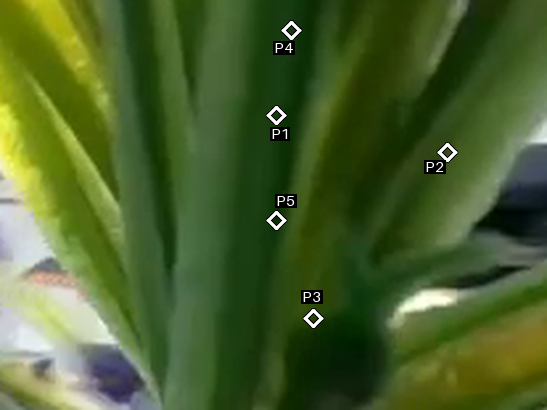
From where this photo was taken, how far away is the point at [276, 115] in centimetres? 6.6 centimetres
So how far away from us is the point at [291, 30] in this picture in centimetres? 6.5 centimetres
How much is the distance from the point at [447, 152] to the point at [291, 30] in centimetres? 2.0 centimetres
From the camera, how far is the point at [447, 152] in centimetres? 7.7 centimetres
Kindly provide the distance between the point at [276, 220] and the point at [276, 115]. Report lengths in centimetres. 0.8 centimetres
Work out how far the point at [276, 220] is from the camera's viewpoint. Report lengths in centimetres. 6.9 centimetres
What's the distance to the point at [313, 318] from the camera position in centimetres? 7.5 centimetres
